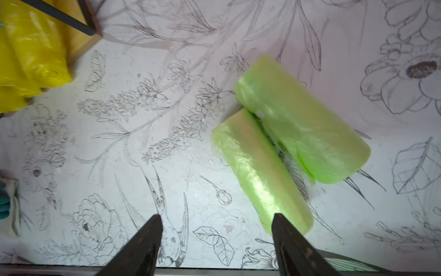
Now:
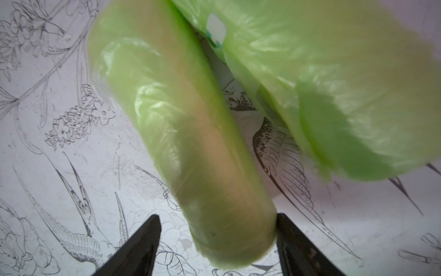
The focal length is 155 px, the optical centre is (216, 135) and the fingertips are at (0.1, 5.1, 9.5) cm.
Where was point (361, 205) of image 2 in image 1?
[338, 202]
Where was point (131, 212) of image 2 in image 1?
[193, 206]
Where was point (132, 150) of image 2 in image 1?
[199, 166]
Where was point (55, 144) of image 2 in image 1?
[148, 160]
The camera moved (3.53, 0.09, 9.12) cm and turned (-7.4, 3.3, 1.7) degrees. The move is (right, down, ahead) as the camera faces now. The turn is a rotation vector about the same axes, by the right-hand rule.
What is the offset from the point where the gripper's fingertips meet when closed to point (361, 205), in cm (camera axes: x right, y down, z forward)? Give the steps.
Same point in image 1: (338, 202)
Lens distortion: small
Corrected for the turn = (338, 202) rotated by (7.4, -3.3, -1.7) degrees = (321, 174)
Parallax in x = 321 - 361 = -40 px
Pixels from centre = 321 - 216 = 105 px
Depth = (focal length * move right - pixels from centre * move ahead) / parallax = (155 * 3.53 - 105 * 9.12) / (-40) = (547.15 - 957.6) / (-40) = -410.45 / (-40) = 10.3 cm
Right of the camera ~ 9.7 cm
Down from the camera ~ 4.3 cm
From the fingertips = (right, down, depth) - fingertips = (9.7, 4.3, 10.3) - (0.1, 5.1, 9.5) = (9.6, -0.8, 0.8) cm
If I closed now, would that point be between the fingertips? no
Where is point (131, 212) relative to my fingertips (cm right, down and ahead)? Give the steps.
Same point in image 1: (193, 206)
Lens distortion: small
Corrected for the turn = (193, 206) rotated by (7.4, -3.3, -1.7) degrees = (187, 184)
Parallax in x = 187 - 131 = 56 px
Pixels from centre = 187 - 216 = -29 px
Depth = (focal length * move right - pixels from centre * move ahead) / parallax = (155 * 3.53 - (-29) * 9.12) / 56 = (547.15 - (-264.48)) / 56 = 811.63 / 56 = 14.5 cm
Right of the camera ~ -7.9 cm
Down from the camera ~ 6.8 cm
From the fingertips = (right, down, depth) - fingertips = (-7.9, 6.8, 14.5) - (0.1, 5.1, 9.5) = (-8.0, 1.7, 5.0) cm
If I closed now, would that point be between the fingertips? no
